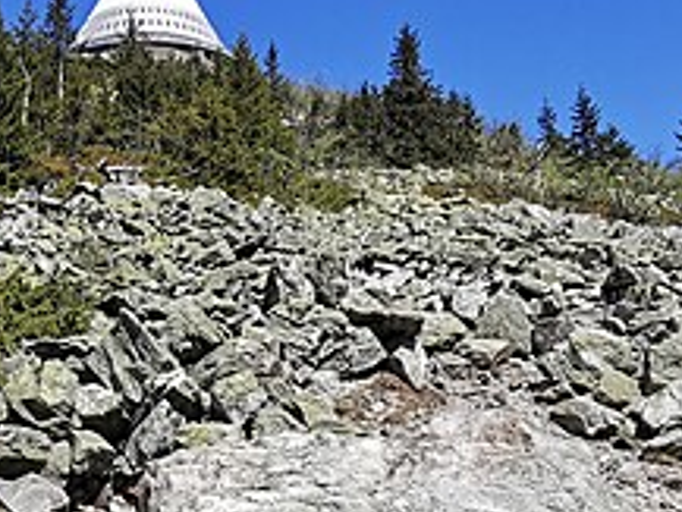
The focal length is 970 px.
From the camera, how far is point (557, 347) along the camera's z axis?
50.8ft

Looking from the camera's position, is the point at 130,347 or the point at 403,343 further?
the point at 403,343

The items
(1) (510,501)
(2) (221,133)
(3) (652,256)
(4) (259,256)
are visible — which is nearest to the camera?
(1) (510,501)

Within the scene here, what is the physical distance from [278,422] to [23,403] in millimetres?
2682

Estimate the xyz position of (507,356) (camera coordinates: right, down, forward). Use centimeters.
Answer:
(242, 156, 1542)

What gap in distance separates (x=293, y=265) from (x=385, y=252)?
12.5ft

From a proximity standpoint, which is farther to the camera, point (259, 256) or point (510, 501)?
point (259, 256)

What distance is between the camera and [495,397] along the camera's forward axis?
13739 millimetres

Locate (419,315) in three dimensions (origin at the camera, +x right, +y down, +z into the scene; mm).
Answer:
(1089, 915, 14966)

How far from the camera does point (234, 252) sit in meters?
19.9

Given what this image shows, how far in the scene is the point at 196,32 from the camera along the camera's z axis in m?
76.2

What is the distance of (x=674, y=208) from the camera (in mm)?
39513

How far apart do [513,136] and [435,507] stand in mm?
49260

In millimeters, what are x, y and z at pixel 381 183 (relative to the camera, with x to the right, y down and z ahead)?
(1441, -2914, 41586)

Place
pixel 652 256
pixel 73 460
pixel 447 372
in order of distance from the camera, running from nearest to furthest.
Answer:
1. pixel 73 460
2. pixel 447 372
3. pixel 652 256

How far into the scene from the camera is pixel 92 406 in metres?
9.46

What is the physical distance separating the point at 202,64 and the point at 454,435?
2287 inches

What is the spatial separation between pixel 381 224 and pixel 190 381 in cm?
1748

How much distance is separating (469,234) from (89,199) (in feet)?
31.9

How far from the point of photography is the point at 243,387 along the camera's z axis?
11.3 m

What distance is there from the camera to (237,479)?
6.49 meters

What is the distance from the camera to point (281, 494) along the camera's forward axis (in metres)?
6.29

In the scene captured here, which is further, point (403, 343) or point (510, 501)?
point (403, 343)
